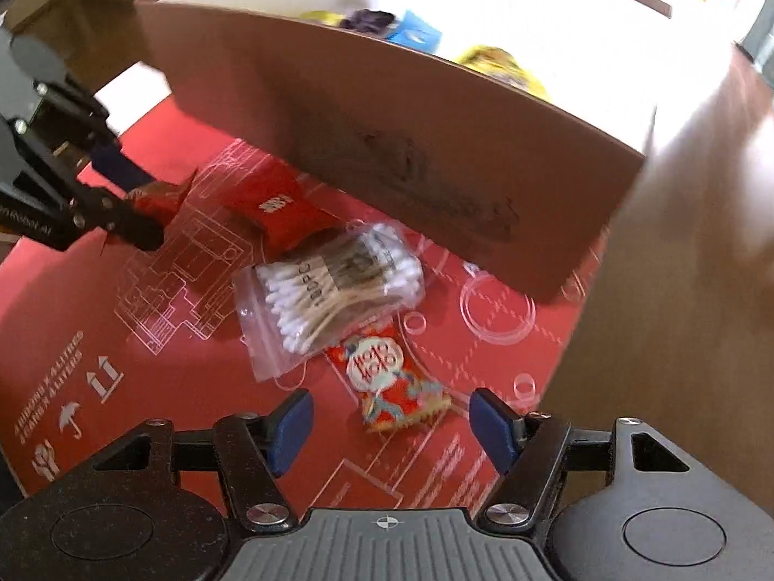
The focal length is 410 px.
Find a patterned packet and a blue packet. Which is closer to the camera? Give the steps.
Patterned packet: at (398, 394), depth ~ 19.1 cm
Blue packet: at (413, 33), depth ~ 32.2 cm
Depths: 19.1 < 32.2
Closer: patterned packet
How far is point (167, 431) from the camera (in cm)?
8.1
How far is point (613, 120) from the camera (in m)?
0.282
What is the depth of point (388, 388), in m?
0.192
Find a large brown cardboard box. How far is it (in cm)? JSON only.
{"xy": [511, 179], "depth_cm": 16.0}
